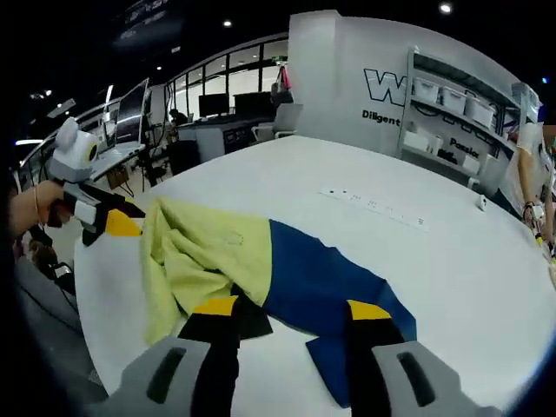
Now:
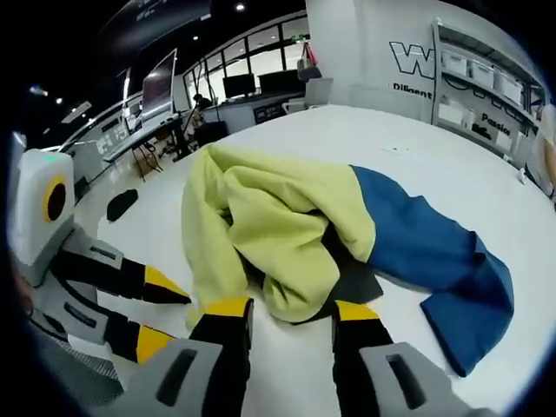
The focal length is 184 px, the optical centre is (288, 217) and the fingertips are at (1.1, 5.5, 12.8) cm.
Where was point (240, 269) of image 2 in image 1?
[174, 305]
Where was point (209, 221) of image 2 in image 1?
[154, 270]
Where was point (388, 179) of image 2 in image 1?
[303, 234]
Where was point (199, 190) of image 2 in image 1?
[148, 246]
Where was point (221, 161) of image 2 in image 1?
[167, 215]
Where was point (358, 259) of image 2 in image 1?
[256, 303]
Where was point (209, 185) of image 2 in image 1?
[157, 239]
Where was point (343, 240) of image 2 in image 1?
[243, 290]
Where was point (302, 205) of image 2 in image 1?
[210, 266]
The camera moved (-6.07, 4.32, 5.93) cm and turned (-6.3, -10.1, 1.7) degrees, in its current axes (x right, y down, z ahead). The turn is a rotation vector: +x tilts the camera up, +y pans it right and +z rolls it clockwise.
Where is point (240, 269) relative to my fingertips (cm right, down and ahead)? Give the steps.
Same point in image 1: (174, 305)
Lens distortion: too large to triangulate
Depth ~ 13.6 cm
Right of the camera ~ -3.8 cm
Down from the camera ~ 4.1 cm
From the fingertips = (right, down, depth) - fingertips = (-3.8, 4.1, 13.6) - (1.1, 5.5, 12.8) = (-4.9, -1.4, 0.8) cm
Between the fingers? maybe
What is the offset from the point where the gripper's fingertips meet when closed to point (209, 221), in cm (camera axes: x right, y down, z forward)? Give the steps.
Same point in image 1: (154, 270)
Lens distortion: too large to triangulate
Depth ~ 14.1 cm
Right of the camera ~ -6.5 cm
Down from the camera ~ 0.3 cm
From the fingertips = (right, down, depth) - fingertips = (-6.5, 0.3, 14.1) - (1.1, 5.5, 12.8) = (-7.6, -5.2, 1.3) cm
Between the fingers? no
